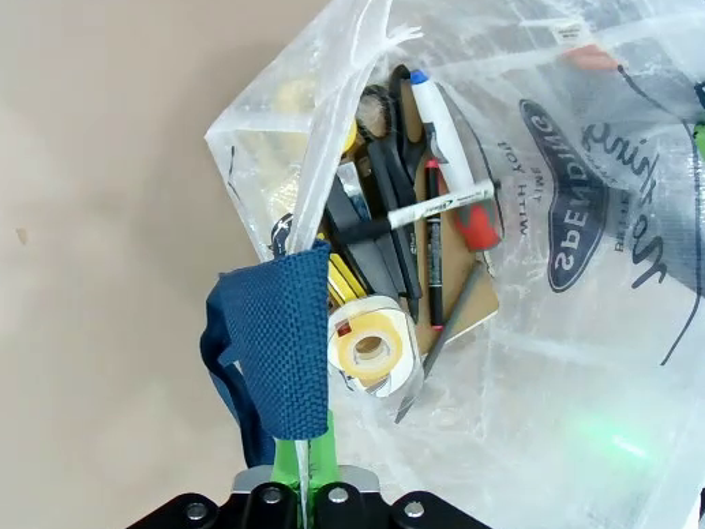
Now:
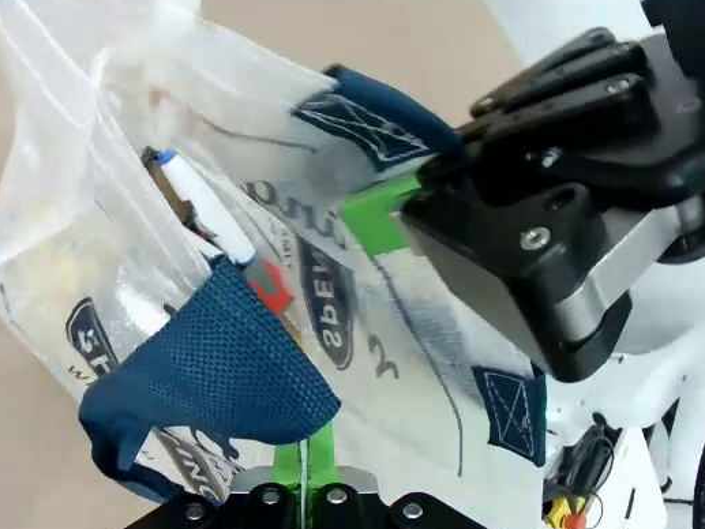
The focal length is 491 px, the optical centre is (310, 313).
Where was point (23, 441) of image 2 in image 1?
[194, 285]
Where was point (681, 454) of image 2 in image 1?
out of view
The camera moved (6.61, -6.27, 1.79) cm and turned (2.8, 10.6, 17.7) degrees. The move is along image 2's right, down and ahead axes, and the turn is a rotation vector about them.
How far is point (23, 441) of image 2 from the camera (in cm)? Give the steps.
Match in image 1: (194, 285)
Lens distortion: too large to triangulate
Depth by eye ~ 32.0 cm
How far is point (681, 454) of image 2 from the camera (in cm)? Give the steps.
Match in image 1: out of view, so can't triangulate
Depth by eye ~ 51.3 cm
